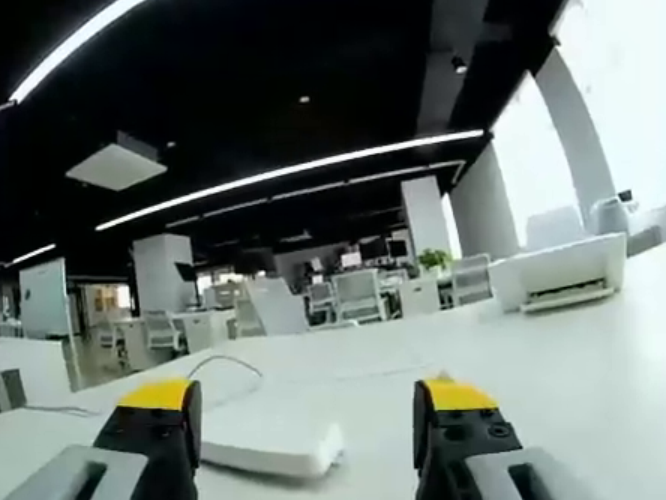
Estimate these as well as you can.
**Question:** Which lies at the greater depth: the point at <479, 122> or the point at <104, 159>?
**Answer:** point at <479, 122>

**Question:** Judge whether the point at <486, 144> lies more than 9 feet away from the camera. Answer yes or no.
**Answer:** yes

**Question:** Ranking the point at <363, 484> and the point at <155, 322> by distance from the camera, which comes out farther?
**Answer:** point at <155, 322>

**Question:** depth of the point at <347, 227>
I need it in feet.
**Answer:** 18.4

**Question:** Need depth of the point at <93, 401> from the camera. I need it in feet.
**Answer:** 1.4

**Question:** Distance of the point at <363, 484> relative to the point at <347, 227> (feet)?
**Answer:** 17.8

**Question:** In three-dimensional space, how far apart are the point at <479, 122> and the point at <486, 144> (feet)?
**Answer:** 1.9

